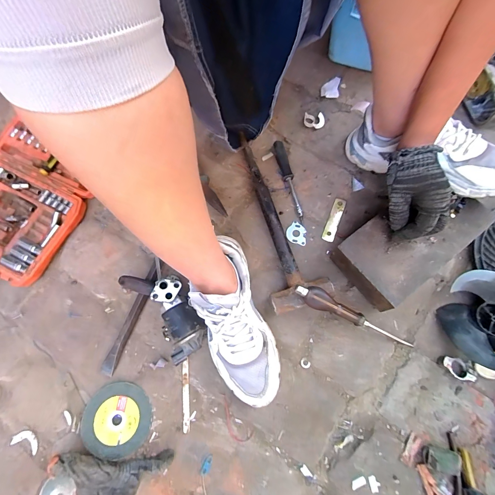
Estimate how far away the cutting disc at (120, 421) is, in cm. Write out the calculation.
Edges: (116, 381), (116, 460)
True size ≈ 12.3 cm
Apparent size = 460 - 381 = 79 px
Focal length ≈ 280 px
Depth = focal length · true size / apparent size = 280 · 12.3 / 79 = 43.6 cm
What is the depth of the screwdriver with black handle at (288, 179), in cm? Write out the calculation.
Edges: (274, 142), (303, 220)
True size ≈ 16.4 cm
Apparent size = √((303 - 274)² + (220 - 142)²) = 83 px
Depth = focal length · true size / apparent size = 280 · 16.4 / 83 = 55.3 cm
